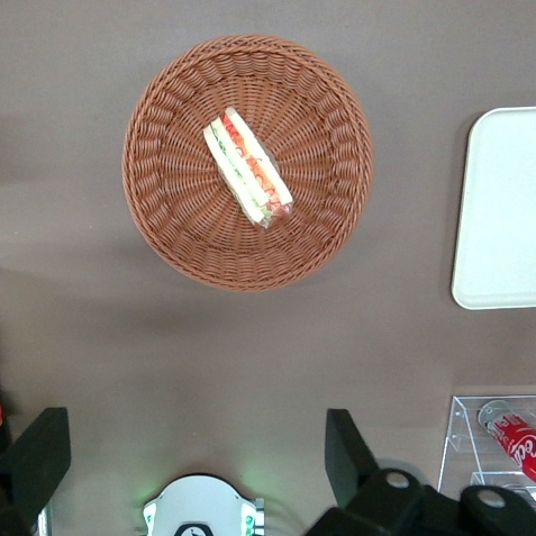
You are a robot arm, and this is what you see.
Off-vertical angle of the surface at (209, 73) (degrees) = 28
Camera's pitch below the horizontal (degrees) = 72
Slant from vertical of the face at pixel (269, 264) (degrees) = 38
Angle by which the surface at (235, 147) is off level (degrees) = 42
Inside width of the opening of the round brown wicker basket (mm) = 275
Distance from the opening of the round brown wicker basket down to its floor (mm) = 46
